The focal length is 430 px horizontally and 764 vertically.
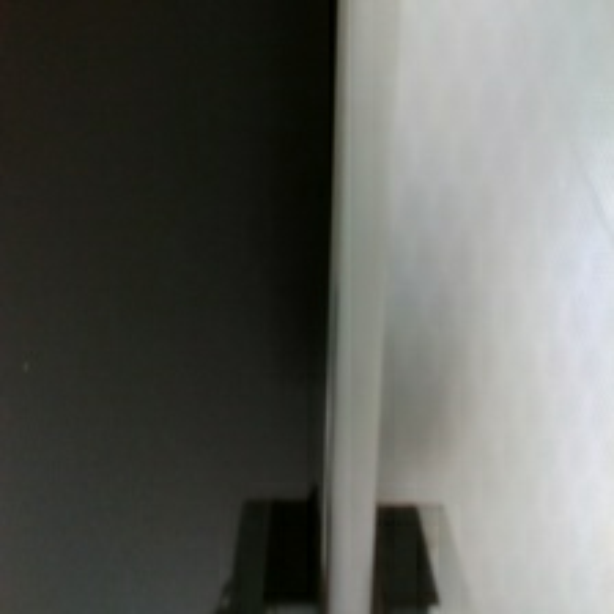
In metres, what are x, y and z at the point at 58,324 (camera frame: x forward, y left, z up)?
(0.099, 0.058, -0.003)

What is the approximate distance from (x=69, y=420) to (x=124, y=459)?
0.53 inches

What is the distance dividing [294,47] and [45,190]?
0.187 ft

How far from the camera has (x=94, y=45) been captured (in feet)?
0.295

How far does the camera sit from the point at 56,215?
96 mm

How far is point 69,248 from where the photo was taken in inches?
3.81

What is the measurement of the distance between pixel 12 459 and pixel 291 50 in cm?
8.4

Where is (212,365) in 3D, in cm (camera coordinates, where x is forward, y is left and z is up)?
(10.0, 2.3, -0.8)

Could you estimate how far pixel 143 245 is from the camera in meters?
0.096

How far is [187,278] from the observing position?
0.097 meters

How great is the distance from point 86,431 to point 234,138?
53mm

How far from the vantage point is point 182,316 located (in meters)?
0.098

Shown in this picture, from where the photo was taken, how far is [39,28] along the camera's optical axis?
90 mm

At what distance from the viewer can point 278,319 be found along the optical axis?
0.098 m

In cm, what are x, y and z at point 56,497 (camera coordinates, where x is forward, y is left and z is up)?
(10.5, 6.2, -2.7)

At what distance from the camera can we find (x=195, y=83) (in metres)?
0.091
